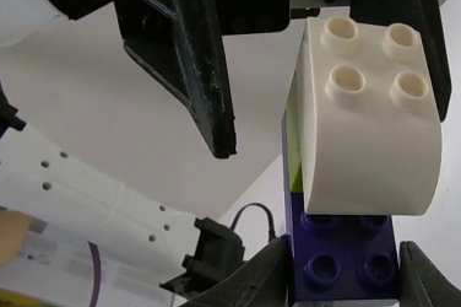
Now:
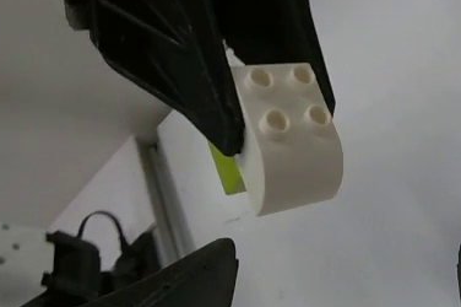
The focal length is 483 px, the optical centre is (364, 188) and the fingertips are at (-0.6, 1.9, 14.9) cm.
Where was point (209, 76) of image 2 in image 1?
[190, 47]
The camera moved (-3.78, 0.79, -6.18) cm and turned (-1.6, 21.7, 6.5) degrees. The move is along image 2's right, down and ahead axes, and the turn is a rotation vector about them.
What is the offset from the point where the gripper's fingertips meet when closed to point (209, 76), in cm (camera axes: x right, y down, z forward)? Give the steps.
In image 1: (190, 47)
Lens distortion: small
Corrected for the turn = (190, 47) rotated by (1.6, -21.7, -6.5) degrees = (-89, 31)
Parallax in x = -89 − 209 = -298 px
Pixels from centre = -89 − 364 = -453 px
Depth = (focal length × move right − pixels from centre × move ahead) / parallax = (483 × (-3.78) − (-453) × (-6.18)) / (-298) = (-1825.74 − 2799.54) / (-298) = -4625.28 / (-298) = 15.5 cm
Right of the camera = (x − centre x) × depth / focal length = (209 − 364) × 15.5 / 483 = -5.0 cm
Down from the camera = (y − centre y) × depth / focal length = (76 − 188) × 15.5 / 483 = -3.6 cm
Offset = (right, down, depth) − fingertips = (-5.0, -3.6, 15.5) − (-0.6, 1.9, 14.9) = (-4.4, -5.5, 0.6) cm
If I closed now, would that point be between the fingertips? no
